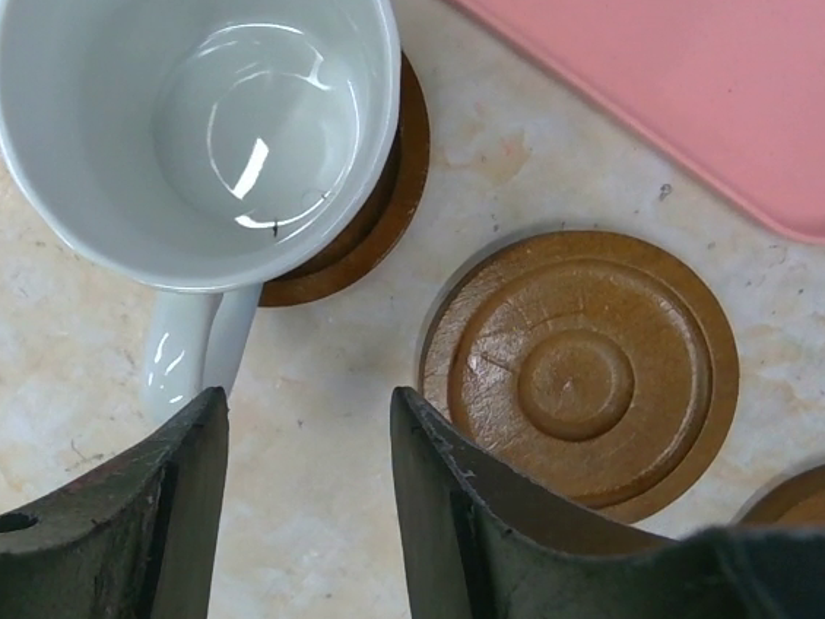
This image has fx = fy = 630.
Relative to the camera, the bare brown coaster at column 581, row 355 sits at a depth of 22 centimetres.
Depth-wise, along the approach, the white cup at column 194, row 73 lies in front of the fingers by 11 centimetres.
The distance from the fingertips to the pink tray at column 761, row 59 is 19 centimetres.
In the left-right direction, the bare brown coaster at column 581, row 355 is displaced from the claw by 9 centimetres to the right.
